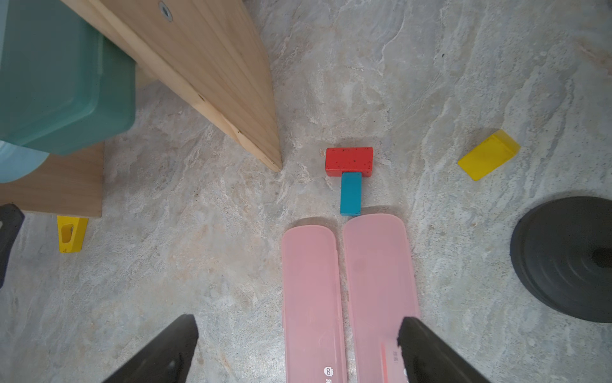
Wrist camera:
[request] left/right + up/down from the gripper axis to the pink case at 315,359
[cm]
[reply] Right: 2.2 centimeters / down: 20.7 centimeters
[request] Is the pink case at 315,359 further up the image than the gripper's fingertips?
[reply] No
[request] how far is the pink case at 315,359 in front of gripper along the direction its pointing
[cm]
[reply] 10.0 centimeters
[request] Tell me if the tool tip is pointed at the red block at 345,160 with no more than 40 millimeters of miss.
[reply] No
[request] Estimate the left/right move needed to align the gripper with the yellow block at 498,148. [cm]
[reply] Right: 21.4 centimeters
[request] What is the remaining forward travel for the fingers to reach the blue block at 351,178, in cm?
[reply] 19.6 centimeters
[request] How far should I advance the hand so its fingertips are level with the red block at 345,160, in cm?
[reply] 20.6 centimeters
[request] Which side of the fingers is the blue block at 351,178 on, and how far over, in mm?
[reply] Right: 67 millimeters
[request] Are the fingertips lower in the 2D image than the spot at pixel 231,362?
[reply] No
